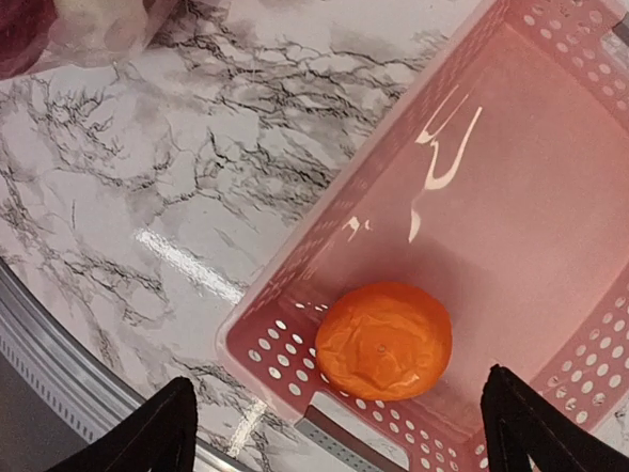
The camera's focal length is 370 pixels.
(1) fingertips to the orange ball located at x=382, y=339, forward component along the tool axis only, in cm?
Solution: Approx. 8.1cm
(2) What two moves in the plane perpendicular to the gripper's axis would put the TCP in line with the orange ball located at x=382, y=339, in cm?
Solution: 2.6cm to the right, 5.8cm down
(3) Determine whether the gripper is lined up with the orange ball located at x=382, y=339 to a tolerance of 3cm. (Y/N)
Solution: N
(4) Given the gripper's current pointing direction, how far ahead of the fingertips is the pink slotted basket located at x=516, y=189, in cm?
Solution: Approx. 15.2cm
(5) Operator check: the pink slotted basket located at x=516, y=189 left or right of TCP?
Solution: Right
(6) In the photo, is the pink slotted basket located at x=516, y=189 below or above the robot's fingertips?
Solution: Above
